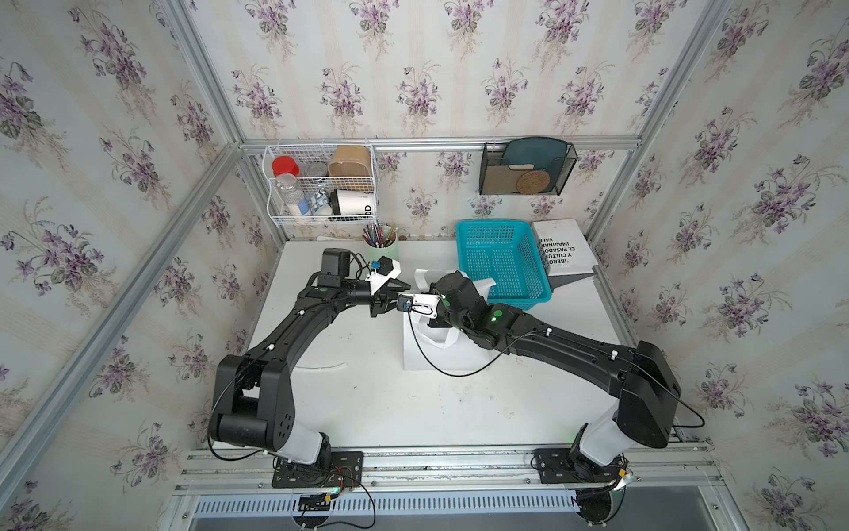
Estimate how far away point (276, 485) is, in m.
0.72
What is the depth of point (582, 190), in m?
1.12
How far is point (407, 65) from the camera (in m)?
0.84
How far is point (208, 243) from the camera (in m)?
0.88
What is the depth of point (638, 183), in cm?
101.9
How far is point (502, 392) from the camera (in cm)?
86.9
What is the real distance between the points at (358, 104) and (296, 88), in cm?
16.3
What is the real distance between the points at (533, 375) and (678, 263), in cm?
49.4
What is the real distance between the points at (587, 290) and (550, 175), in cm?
40.2
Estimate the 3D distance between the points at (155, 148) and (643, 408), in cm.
99.7
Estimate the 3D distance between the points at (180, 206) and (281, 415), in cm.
59.3
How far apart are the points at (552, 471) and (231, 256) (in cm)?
102.3
